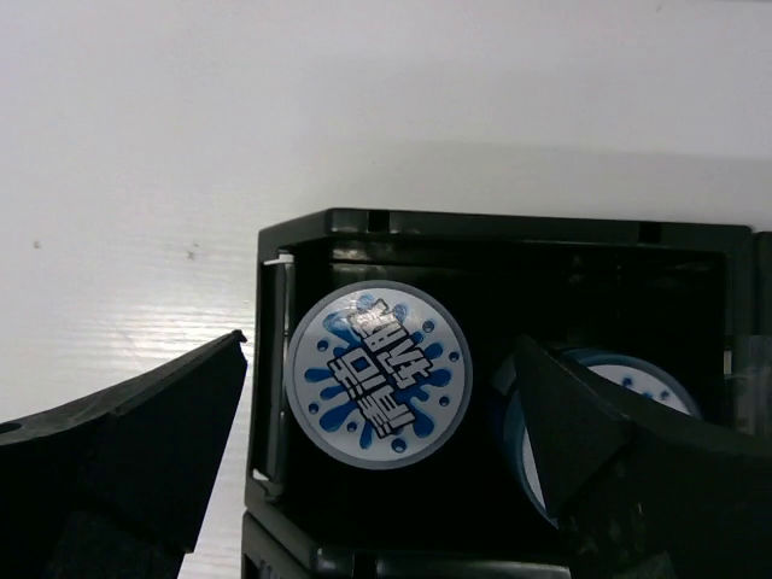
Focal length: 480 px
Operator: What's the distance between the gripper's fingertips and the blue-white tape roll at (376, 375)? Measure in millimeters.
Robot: ~14 millimeters.
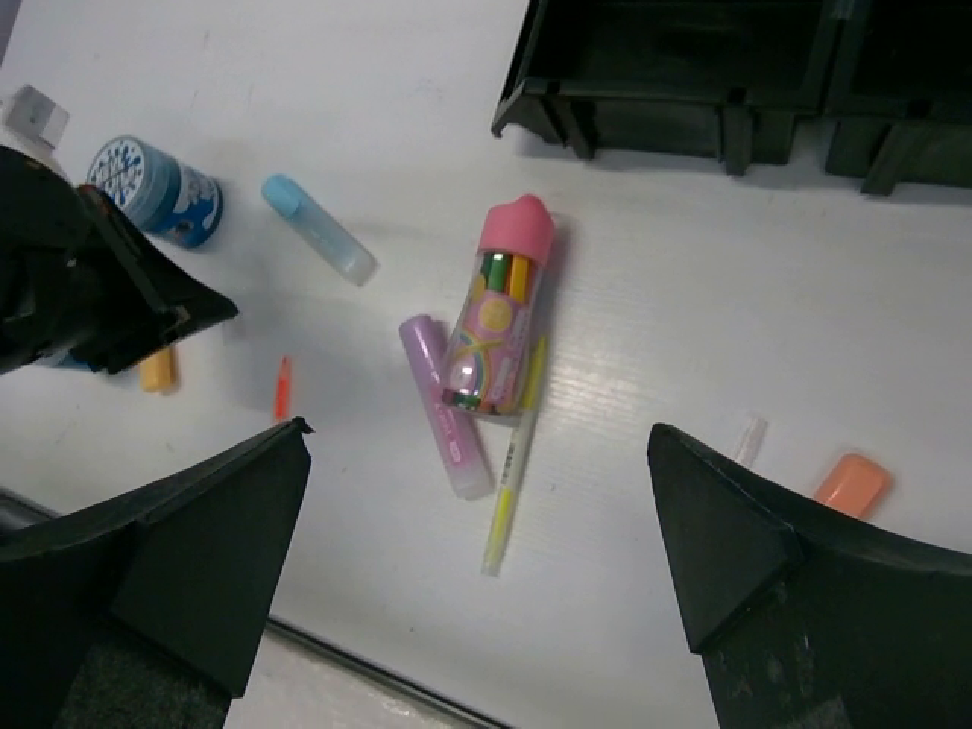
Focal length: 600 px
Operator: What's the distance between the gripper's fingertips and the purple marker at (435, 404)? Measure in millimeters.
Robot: ~220 millimeters.
